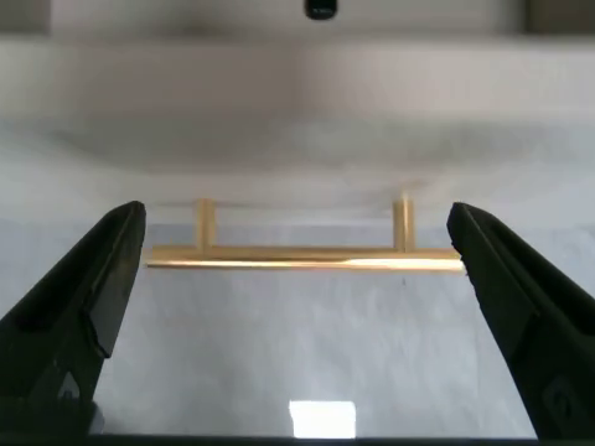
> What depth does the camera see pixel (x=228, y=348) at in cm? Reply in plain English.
The camera is 64.2 cm from pixel (x=228, y=348).
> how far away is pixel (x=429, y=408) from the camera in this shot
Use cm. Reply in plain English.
About 64.9 cm.
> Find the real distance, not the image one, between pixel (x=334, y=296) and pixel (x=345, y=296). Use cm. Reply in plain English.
That's roughly 1.8 cm.
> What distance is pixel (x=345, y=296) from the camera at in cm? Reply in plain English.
Roughly 66.6 cm.
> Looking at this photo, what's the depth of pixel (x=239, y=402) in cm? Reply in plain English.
It's about 63.6 cm away.
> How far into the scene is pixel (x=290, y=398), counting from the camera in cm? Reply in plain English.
Its depth is about 63.9 cm.
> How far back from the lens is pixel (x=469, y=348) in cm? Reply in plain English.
The camera is 66.3 cm from pixel (x=469, y=348).
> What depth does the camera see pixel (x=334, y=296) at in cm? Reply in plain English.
That's 66.4 cm.
